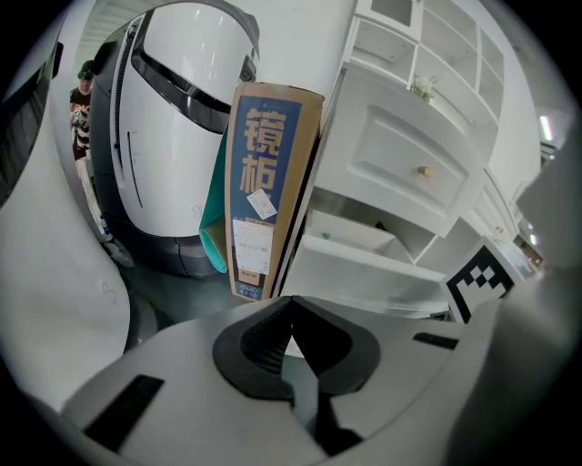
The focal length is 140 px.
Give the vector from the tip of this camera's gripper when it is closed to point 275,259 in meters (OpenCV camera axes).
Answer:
(-0.046, 0.024, 0.258)

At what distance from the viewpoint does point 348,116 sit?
0.571ft

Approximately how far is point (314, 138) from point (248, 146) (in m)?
0.11

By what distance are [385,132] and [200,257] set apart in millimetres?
618

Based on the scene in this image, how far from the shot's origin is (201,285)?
1.708 ft

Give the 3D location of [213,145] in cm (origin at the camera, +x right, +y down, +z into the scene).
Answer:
(-21.8, -24.5, 32.3)

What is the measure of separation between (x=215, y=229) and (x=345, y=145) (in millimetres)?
401

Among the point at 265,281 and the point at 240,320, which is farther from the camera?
the point at 265,281

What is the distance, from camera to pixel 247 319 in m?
0.07

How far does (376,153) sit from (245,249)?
366 mm

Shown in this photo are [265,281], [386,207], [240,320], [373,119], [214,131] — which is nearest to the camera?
[240,320]

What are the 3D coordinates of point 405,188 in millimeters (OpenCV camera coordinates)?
(227, -84, 218)

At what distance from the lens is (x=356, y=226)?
0.41 metres

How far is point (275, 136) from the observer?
0.20 m

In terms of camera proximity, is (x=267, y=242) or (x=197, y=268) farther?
(x=197, y=268)

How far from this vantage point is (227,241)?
1.156 feet

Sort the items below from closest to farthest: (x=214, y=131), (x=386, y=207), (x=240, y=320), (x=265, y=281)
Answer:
(x=240, y=320)
(x=386, y=207)
(x=214, y=131)
(x=265, y=281)

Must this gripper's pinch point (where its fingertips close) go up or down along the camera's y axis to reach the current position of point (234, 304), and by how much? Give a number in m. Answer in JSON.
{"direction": "down", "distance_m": 0.254}

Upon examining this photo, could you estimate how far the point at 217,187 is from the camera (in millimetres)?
309

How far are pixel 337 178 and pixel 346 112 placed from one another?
0.377 ft

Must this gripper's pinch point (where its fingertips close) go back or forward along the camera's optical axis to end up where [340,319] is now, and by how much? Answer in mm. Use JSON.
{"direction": "back", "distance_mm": 40}

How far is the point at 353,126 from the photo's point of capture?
0.18 metres

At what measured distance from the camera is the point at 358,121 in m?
0.18

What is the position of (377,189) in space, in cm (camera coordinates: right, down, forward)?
(16.7, -8.0, 23.1)

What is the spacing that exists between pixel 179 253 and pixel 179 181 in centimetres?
26.7

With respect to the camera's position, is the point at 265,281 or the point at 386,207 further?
the point at 265,281

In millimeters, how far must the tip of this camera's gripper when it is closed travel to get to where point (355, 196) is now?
218
